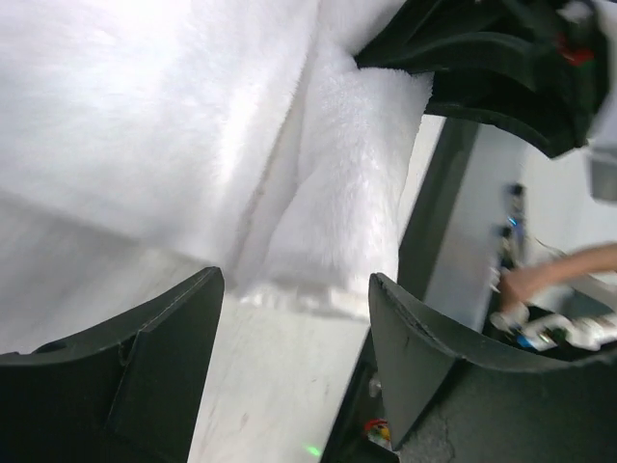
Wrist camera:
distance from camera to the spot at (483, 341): 3.1 in.
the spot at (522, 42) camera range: 5.9 in.
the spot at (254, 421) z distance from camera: 10.8 in.
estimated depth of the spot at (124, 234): 6.9 in.
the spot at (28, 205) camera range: 5.6 in.
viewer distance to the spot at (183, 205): 7.8 in.
